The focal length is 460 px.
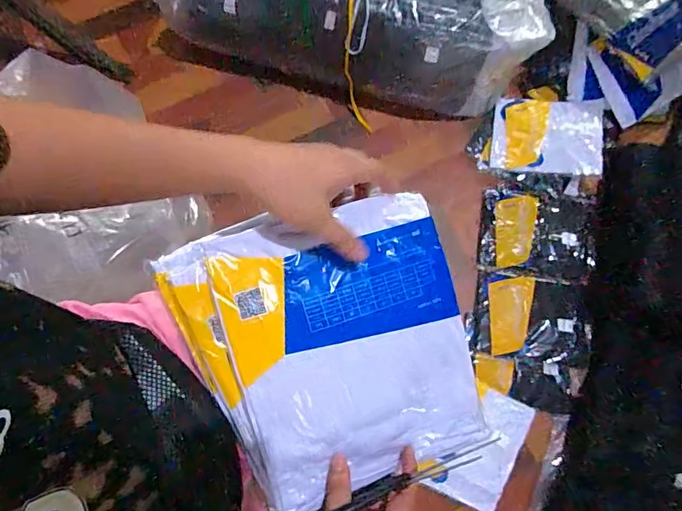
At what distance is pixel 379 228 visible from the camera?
0.438m

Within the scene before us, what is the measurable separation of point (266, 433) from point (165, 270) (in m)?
0.171

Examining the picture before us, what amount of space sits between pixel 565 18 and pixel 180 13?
91.5 cm

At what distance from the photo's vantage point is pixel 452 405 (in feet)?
1.485

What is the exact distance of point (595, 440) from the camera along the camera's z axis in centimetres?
102.7

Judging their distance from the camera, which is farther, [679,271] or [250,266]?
[679,271]

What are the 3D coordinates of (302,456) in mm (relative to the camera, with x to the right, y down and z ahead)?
(-35, 183, 420)

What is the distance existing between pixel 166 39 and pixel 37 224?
639 mm

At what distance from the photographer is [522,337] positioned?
104.5 cm

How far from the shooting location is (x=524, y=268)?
1.094 meters

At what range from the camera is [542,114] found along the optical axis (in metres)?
1.130

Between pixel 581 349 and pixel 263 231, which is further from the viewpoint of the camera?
pixel 581 349

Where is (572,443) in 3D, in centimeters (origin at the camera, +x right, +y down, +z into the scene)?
(51.8, 42.1, 103.5)

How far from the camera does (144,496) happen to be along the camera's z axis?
336 millimetres

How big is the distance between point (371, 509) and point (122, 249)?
57.4 centimetres

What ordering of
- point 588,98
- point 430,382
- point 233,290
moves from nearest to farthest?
point 233,290 → point 430,382 → point 588,98

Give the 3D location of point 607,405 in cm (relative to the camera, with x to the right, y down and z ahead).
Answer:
(59.9, 33.7, 103.8)

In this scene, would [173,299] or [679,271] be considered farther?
[679,271]

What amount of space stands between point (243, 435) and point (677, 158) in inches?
45.34

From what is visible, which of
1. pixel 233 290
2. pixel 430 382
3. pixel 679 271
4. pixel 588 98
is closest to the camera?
pixel 233 290

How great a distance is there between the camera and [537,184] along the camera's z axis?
3.697 ft

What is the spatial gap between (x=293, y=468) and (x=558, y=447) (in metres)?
0.846

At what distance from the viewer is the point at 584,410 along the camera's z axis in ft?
3.407
